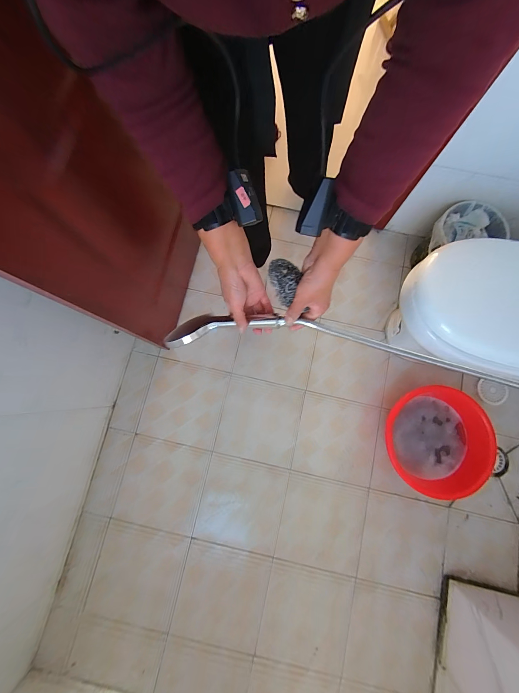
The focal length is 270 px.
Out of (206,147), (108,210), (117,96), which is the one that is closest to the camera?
(117,96)

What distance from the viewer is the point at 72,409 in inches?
33.06

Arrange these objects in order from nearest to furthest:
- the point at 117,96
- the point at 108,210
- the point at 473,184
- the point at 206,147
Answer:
the point at 117,96 < the point at 206,147 < the point at 108,210 < the point at 473,184

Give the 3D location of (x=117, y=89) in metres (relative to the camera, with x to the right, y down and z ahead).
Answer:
(-0.137, -0.247, 0.257)

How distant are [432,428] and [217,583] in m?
0.948

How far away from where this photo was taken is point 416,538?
3.153 ft

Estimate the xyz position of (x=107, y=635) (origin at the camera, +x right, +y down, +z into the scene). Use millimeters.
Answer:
(-509, 968, 898)

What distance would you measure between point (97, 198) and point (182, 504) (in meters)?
0.989

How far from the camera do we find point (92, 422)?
0.935m

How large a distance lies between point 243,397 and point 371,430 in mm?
511

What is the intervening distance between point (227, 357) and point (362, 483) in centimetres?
69.4

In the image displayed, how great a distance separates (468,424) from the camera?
966 millimetres

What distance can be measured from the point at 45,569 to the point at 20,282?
938 millimetres

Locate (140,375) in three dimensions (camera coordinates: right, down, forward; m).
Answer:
(-0.471, 0.117, 1.062)

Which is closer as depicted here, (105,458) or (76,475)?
(76,475)

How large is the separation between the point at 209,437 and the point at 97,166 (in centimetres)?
87.1

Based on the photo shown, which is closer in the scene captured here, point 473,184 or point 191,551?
point 473,184

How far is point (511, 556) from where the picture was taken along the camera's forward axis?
3.096 ft

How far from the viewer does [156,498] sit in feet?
3.242

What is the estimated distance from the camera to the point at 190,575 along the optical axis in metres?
0.942

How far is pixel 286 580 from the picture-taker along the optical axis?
93.6cm

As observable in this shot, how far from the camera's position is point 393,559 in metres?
0.946

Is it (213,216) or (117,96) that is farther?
(213,216)
